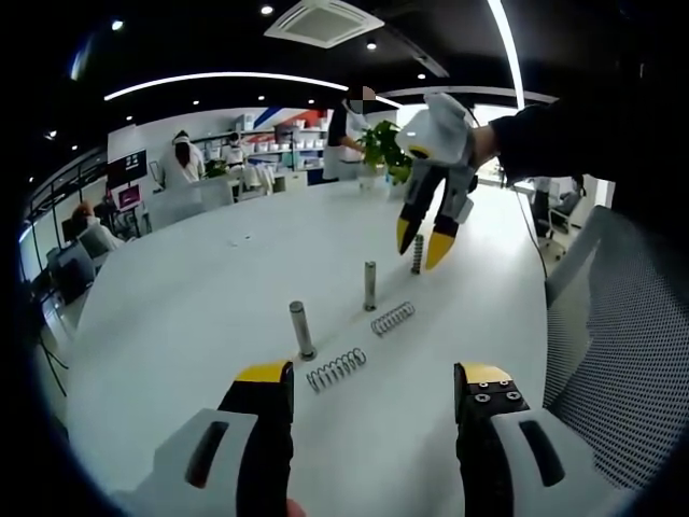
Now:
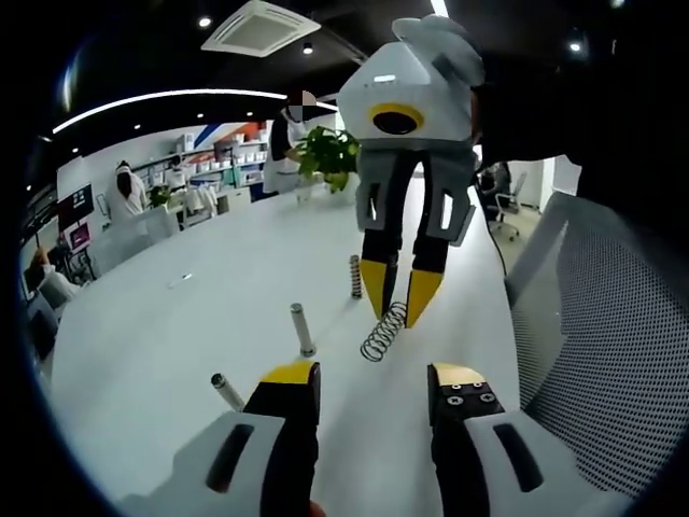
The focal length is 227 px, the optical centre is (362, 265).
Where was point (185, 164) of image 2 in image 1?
[244, 142]
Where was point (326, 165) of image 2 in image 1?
[391, 158]
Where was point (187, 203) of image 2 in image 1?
[244, 178]
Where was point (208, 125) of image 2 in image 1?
[269, 108]
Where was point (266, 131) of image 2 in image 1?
[326, 120]
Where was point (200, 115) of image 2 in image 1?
[261, 98]
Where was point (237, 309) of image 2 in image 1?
[303, 270]
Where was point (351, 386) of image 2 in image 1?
[406, 340]
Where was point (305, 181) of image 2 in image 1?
[366, 171]
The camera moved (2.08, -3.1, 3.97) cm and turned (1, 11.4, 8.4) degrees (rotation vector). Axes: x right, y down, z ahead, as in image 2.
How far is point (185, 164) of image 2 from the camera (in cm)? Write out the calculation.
In image 1: (244, 142)
Lens distortion: too large to triangulate
Estimated depth ~ 262.2 cm
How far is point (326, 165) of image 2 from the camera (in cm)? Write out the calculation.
In image 1: (391, 158)
Lens distortion: too large to triangulate
Estimated depth ~ 75.2 cm
